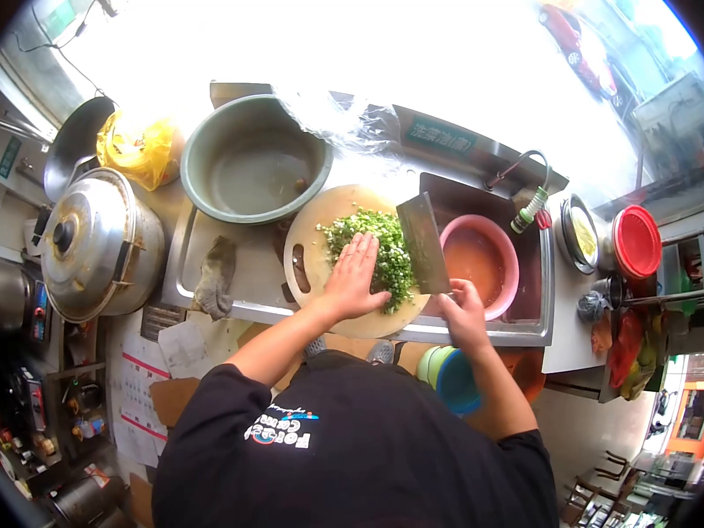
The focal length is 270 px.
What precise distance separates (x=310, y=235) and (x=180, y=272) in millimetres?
339

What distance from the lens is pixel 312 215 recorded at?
623 millimetres

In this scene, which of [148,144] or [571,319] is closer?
[148,144]

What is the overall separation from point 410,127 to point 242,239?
52.8 centimetres

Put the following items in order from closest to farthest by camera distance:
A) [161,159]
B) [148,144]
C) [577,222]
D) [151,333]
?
[148,144], [161,159], [577,222], [151,333]

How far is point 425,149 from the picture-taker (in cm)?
72.5

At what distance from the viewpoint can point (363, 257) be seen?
490mm

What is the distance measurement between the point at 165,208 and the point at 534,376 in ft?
5.659

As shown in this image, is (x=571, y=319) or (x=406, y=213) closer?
(x=406, y=213)

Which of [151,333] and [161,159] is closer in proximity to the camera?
[161,159]

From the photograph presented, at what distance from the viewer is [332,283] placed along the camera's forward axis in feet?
1.581

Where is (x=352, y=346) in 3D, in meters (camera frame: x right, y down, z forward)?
(0.005, 0.416, 1.336)

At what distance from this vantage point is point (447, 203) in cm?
190.8

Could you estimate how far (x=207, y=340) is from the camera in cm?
123.3

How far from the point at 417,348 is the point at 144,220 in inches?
55.64

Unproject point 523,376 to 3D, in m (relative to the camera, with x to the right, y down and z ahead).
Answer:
(0.884, 0.571, 1.106)

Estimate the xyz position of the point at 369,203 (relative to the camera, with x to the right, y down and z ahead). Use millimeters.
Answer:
(44, -148, 660)

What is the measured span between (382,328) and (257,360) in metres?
0.336

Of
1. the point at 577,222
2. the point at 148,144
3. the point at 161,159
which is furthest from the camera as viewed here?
the point at 577,222

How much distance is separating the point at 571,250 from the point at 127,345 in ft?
7.253

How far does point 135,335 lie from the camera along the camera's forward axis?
117.1 cm

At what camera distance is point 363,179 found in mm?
704

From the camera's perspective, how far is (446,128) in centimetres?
64.7
